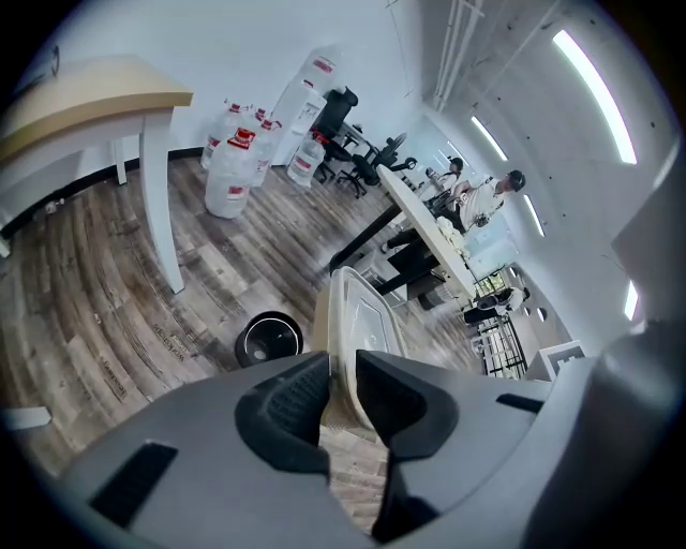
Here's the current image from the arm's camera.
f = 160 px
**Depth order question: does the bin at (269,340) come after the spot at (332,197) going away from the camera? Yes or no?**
No

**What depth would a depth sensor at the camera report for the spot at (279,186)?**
1.50m

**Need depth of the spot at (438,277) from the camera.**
1.57m

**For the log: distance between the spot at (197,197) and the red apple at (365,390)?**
Not found

